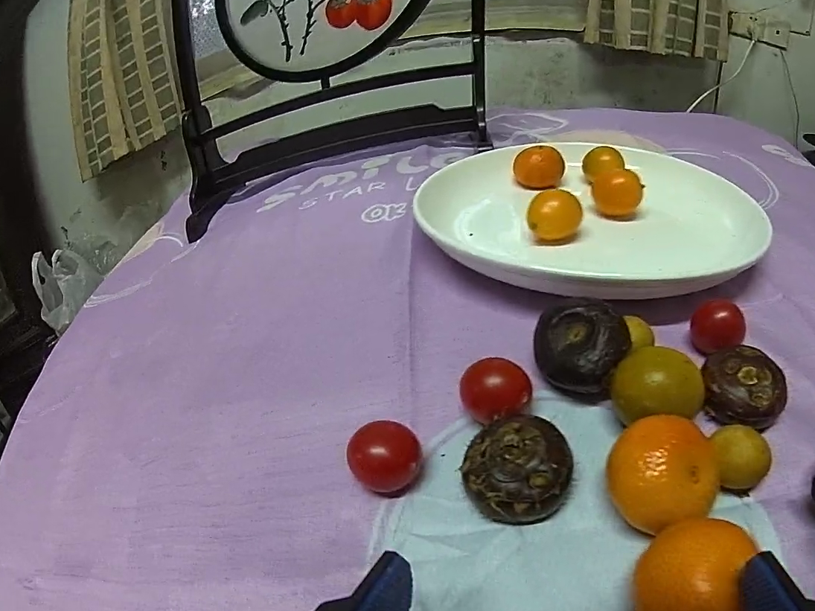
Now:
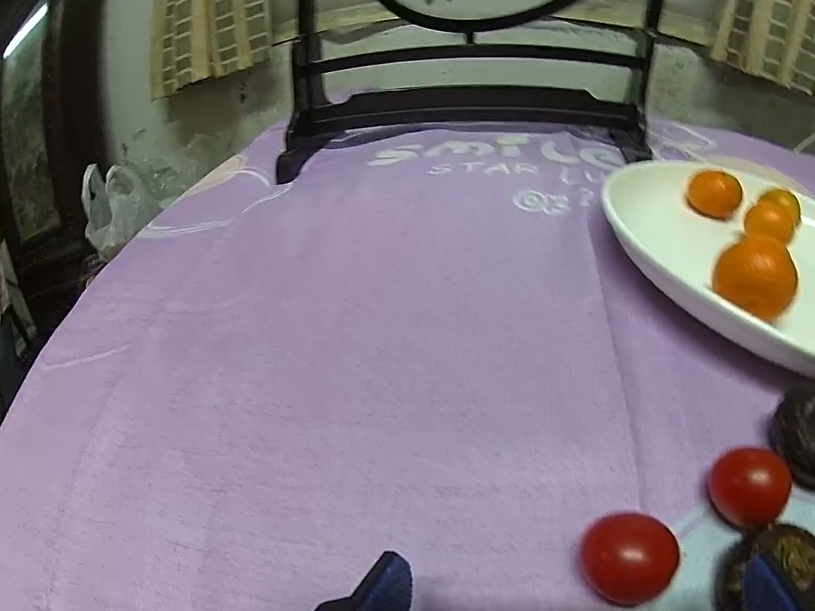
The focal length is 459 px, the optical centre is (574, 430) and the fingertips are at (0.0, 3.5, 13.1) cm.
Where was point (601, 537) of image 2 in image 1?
[357, 442]
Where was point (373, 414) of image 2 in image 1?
[242, 394]
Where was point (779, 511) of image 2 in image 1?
[518, 407]
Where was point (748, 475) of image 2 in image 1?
[484, 381]
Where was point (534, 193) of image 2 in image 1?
[379, 206]
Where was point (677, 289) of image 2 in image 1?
[463, 255]
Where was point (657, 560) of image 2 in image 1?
[399, 453]
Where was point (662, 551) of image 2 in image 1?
[404, 446]
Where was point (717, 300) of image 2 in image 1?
[496, 254]
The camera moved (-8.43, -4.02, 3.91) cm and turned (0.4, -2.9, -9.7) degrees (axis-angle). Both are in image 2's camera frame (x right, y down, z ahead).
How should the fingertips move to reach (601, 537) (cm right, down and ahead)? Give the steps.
Match in image 1: (357, 442)
Lens distortion: too large to triangulate
Estimated depth ≈ 13.1 cm
Right of the camera = (x - centre x) · depth / focal length = (601 - 574) · 13.1 / 459 = 0.8 cm
Down from the camera = (y - centre y) · depth / focal length = (537 - 430) · 13.1 / 459 = 3.1 cm
Offset = (right, down, depth) - fingertips = (0.8, 3.1, 13.1) - (0.0, 3.5, 13.1) = (0.8, -0.4, 0.0) cm
Between the fingers? yes
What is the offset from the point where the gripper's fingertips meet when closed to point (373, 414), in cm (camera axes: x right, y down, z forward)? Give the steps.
Match in image 1: (242, 394)
Lens distortion: too large to triangulate
Estimated depth ≈ 16.7 cm
Right of the camera ≈ -7.9 cm
Down from the camera ≈ -0.6 cm
Offset = (right, down, depth) - fingertips = (-7.9, -0.6, 16.7) - (0.0, 3.5, 13.1) = (-7.9, -4.1, 3.6) cm
Between the fingers? no
